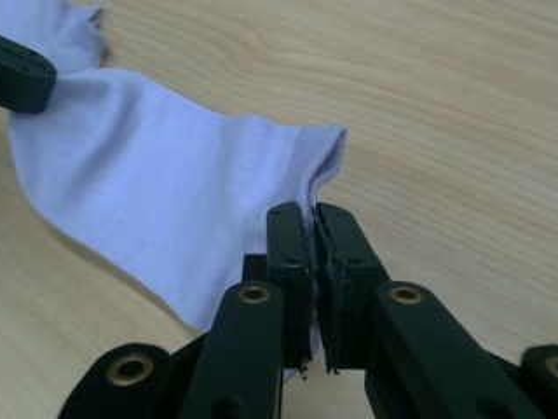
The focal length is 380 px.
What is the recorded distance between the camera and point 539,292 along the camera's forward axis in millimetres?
154

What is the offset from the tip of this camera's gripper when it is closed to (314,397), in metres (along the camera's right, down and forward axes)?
(0.007, 0.063, 0.032)

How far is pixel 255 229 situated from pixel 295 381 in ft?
0.207

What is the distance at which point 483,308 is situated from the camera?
0.502 ft

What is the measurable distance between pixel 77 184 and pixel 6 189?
0.219ft

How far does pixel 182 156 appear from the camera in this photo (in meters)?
0.176

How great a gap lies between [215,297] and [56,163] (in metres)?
0.106

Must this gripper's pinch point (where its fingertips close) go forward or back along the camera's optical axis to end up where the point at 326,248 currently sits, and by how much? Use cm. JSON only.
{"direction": "back", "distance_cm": 2.5}

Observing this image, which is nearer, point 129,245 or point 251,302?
point 251,302

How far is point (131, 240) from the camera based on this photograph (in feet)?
0.556

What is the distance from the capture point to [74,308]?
6.74 inches

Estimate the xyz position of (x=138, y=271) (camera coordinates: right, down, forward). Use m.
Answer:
(-0.062, 0.027, 0.166)

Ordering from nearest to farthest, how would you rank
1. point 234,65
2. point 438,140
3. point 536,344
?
point 536,344 → point 438,140 → point 234,65

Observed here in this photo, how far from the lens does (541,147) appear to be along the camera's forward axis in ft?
0.605

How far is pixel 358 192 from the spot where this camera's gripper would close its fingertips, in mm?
79

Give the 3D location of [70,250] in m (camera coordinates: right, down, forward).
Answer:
(-0.104, 0.020, 0.185)

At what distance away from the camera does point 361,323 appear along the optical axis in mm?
78

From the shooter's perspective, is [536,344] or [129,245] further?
[129,245]

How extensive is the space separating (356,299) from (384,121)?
0.146 metres

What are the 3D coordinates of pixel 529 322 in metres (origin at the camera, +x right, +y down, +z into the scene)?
(0.098, 0.044, 0.149)

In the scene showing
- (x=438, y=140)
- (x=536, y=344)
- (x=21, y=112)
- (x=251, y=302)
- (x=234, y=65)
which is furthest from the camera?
(x=234, y=65)

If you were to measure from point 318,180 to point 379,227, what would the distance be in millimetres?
61

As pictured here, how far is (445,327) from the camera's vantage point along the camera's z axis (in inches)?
2.44

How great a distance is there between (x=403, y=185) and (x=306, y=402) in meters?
0.106

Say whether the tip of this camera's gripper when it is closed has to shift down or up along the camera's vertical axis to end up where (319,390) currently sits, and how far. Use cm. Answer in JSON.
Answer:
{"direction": "down", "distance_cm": 6.1}

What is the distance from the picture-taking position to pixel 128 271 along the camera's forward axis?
0.551 ft

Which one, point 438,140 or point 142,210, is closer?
point 142,210
